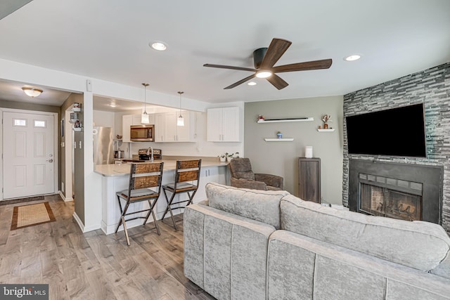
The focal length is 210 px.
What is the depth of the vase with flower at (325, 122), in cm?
437.1
